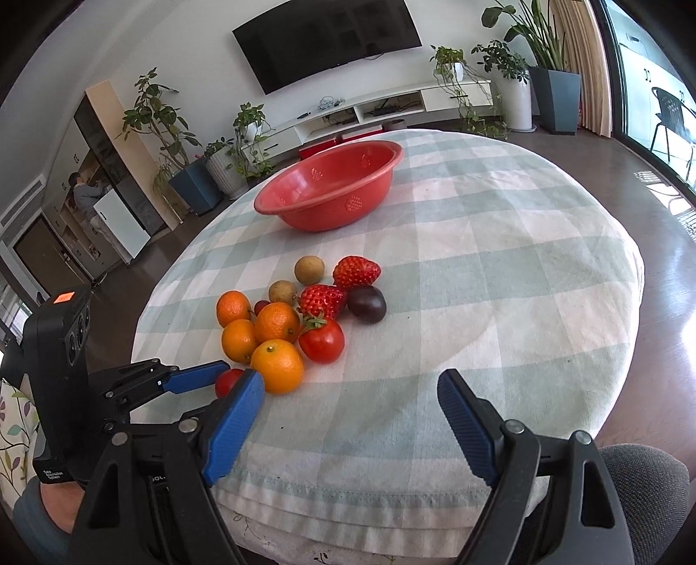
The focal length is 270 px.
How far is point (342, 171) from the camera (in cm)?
37.3
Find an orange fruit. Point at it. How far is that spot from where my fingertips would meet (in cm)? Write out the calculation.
Where the fingertips would meet: pixel (351, 375), depth ≈ 12.9 cm
Orange fruit: pixel (276, 360), depth ≈ 16.7 cm
Forward = object depth - fingertip depth = 16.7 - 12.9 = 3.8 cm
Right of the fingertips ≈ -4.8 cm
Down from the fingertips ≈ 0.1 cm
Distance = √(forward² + right² + down²) = √(3.8² + (-4.8)² + 0.1²) = 6.1 cm
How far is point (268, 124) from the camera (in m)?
1.882
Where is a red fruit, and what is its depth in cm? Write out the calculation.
Location: (353, 271)
Edge pixels: (333, 275), (379, 267)
Size in pixels = √((379 - 333)² + (275 - 267)²) = 47 px
True size ≈ 3.7 cm
Distance from the camera = focal length × true size / size in pixels = 270 × 3.7 / 47 = 21.3 cm
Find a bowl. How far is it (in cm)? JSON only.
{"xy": [322, 204], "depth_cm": 24.9}
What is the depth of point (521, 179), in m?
0.258
